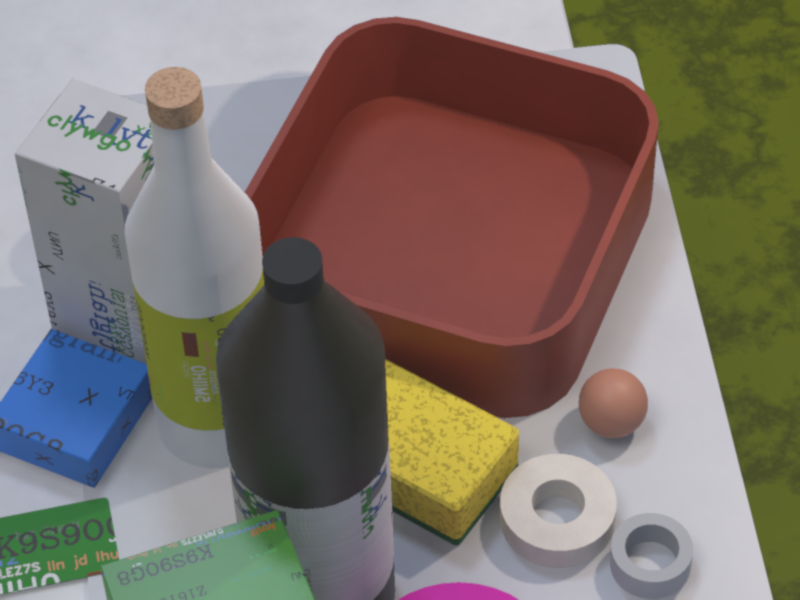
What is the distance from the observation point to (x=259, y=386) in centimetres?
127.3

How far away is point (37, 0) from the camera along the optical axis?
1.801 meters

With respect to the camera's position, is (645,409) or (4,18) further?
(4,18)

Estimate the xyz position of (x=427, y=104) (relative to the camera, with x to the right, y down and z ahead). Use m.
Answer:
(0.019, -0.134, 1.723)

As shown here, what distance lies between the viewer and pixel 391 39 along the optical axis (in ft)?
5.525

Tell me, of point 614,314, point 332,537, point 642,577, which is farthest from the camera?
point 614,314

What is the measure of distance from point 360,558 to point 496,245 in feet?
1.052

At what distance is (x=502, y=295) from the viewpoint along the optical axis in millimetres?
1618

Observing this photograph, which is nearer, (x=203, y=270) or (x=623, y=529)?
(x=203, y=270)

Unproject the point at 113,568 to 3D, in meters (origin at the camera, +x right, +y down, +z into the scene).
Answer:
(-0.150, 0.140, 1.311)

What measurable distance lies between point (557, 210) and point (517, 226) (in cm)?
3.0

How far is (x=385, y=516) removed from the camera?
1.393 m

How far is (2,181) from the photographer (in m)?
1.695

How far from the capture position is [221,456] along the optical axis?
1.533 meters

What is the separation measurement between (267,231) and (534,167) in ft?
0.623

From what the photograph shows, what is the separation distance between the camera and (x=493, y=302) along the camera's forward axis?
161.4 centimetres

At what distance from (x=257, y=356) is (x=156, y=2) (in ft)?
1.938
